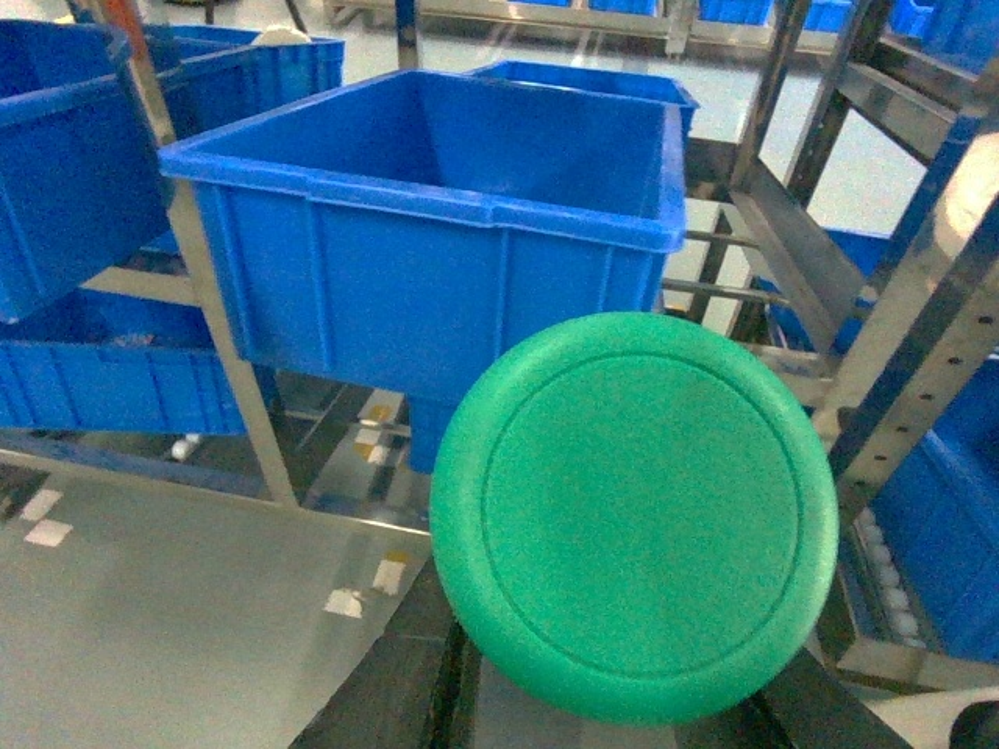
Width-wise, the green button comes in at 1.6 inches.
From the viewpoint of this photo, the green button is 2.6 inches away.
